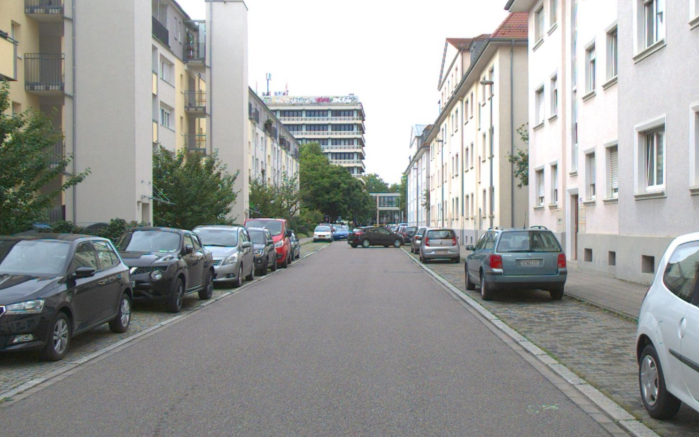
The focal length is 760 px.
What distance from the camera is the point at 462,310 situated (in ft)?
45.6

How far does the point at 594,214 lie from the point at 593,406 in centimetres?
1681

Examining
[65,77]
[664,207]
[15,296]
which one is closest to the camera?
[15,296]

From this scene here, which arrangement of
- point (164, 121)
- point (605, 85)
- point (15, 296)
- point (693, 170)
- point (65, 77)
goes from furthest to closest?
point (164, 121) → point (65, 77) → point (605, 85) → point (693, 170) → point (15, 296)

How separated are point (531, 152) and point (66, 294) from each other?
80.3 feet

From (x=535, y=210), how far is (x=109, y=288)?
73.2 ft

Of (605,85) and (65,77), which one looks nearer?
(605,85)

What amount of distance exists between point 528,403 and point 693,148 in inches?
386

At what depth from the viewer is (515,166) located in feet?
125

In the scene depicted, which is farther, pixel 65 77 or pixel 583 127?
pixel 65 77

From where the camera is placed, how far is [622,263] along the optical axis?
60.9 ft

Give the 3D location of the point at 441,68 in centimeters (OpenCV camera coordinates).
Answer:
(789, -1231, 6493)

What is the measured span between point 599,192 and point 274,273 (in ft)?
39.1

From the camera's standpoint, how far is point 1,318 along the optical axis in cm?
874

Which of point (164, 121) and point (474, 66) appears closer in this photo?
point (474, 66)

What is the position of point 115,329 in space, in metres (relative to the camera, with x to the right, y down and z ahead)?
(-3.59, 1.63, 11.87)

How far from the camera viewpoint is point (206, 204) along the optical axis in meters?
38.1

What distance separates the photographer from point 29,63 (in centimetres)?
2937

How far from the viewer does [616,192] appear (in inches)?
828

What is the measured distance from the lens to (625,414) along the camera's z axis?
6.14 m

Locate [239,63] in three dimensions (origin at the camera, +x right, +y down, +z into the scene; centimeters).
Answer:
(-756, -1020, 5314)

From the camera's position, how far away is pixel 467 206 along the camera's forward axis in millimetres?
51972

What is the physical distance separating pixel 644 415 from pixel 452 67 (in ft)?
176
